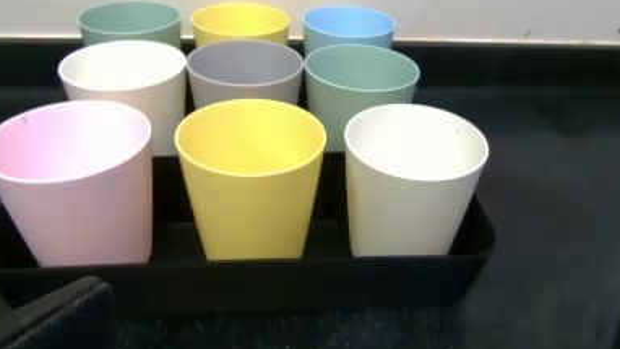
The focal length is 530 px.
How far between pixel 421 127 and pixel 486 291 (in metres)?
0.102

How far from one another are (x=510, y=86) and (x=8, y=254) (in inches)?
17.49

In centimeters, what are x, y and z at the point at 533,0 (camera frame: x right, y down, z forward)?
(21.1, -16.4, 47.9)

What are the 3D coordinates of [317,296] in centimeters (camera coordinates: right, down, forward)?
(0.4, 6.5, 28.2)

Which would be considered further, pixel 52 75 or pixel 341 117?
pixel 52 75

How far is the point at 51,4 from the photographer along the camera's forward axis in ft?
1.441

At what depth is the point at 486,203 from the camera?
36.6 centimetres

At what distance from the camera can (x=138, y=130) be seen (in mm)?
277

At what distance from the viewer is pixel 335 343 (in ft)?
0.886

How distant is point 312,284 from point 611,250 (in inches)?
7.95

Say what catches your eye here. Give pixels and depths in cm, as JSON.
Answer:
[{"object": "seemingly full tray", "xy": [236, 283], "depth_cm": 26.9}]

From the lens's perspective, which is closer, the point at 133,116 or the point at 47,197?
the point at 47,197

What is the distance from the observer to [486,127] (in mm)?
451

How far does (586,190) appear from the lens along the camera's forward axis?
0.385 m

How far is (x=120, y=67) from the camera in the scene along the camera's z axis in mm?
350

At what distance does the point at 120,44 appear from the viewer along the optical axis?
349 mm

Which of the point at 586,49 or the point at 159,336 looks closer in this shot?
the point at 159,336

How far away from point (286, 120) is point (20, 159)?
0.134m
